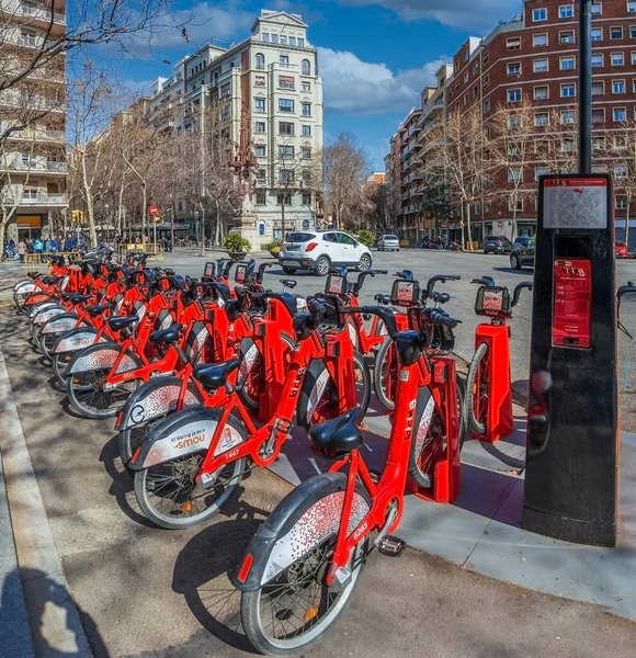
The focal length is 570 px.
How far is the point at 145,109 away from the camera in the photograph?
3256cm

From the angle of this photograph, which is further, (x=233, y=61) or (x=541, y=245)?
(x=233, y=61)

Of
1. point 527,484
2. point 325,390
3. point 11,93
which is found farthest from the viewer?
point 11,93

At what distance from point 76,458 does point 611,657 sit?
3.72m

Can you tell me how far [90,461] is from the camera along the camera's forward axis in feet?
14.3

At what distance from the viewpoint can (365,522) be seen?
8.22 ft

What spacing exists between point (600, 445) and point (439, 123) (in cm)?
7030

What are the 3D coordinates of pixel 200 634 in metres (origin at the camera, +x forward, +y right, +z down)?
(2.45, -0.51, 1.31)

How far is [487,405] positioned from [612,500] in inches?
63.2

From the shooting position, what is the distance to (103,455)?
4.47m

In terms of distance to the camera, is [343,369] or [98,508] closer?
[98,508]

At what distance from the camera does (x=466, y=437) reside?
4.55 meters

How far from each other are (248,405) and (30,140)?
26110 millimetres

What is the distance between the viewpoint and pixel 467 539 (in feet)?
10.3

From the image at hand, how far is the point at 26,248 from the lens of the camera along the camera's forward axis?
39531mm

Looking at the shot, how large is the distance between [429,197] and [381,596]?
219 ft

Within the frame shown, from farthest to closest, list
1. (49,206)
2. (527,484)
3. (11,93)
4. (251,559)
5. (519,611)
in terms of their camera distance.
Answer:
(49,206) → (11,93) → (527,484) → (519,611) → (251,559)

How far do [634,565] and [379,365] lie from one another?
111 inches

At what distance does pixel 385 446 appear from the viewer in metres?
4.50

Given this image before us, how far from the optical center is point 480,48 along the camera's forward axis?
196 ft

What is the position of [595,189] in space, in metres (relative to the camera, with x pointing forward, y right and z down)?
(2.84, 1.38, -0.69)

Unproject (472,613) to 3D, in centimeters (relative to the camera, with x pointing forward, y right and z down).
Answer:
(257, 69, 128)

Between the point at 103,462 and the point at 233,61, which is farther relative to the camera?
the point at 233,61
